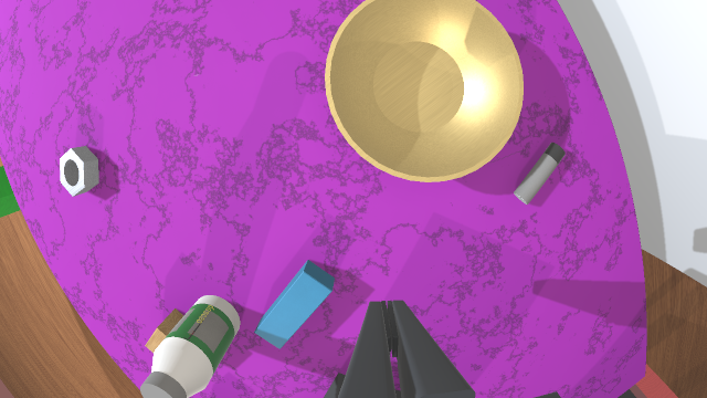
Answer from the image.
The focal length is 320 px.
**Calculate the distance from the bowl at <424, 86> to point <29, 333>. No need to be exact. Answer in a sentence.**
The direct distance between the bowl at <424, 86> and point <29, 333> works out to 276 cm.

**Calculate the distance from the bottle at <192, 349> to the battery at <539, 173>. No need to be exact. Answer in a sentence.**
The direct distance between the bottle at <192, 349> and the battery at <539, 173> works out to 28 cm.

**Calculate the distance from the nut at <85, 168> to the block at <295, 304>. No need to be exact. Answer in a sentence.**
The direct distance between the nut at <85, 168> and the block at <295, 304> works out to 22 cm.

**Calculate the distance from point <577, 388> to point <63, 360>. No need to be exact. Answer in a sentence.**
The direct distance between point <577, 388> and point <63, 360> works out to 254 cm.

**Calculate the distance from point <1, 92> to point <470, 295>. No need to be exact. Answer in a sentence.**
The direct distance between point <1, 92> and point <470, 295> works out to 58 cm.

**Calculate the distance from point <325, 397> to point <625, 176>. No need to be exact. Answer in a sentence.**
The direct distance between point <325, 397> and point <625, 176> works out to 35 cm.

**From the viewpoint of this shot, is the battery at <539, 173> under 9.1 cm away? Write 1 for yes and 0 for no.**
0

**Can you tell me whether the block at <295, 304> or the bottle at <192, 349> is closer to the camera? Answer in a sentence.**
Of the two, the block at <295, 304> and the bottle at <192, 349>, the one nearest the camera is the bottle.

